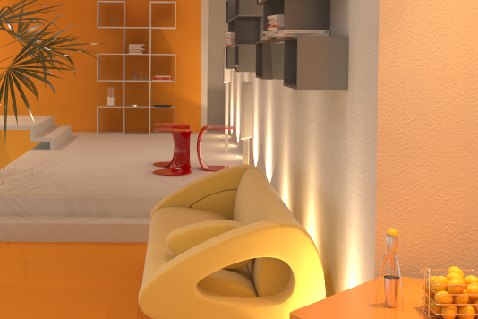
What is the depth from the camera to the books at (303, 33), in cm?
414.2
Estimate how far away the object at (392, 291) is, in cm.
291.7
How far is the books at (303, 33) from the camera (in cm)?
413.0
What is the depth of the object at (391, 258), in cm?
290.2
